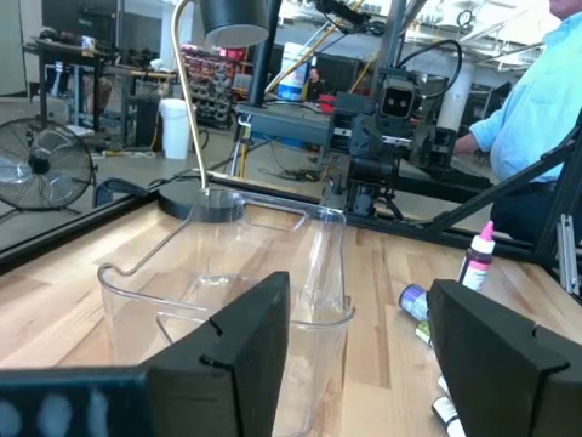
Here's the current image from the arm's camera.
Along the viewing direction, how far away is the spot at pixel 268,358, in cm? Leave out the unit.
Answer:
7.7
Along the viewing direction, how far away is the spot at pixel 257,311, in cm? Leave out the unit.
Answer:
7.9
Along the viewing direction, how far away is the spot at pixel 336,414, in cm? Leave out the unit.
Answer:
29.2
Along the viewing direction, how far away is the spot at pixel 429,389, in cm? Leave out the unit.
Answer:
32.8
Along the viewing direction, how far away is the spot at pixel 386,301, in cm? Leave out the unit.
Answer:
45.8
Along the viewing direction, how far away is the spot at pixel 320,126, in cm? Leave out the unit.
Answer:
118.2
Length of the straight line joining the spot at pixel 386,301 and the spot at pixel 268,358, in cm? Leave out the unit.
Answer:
40.5
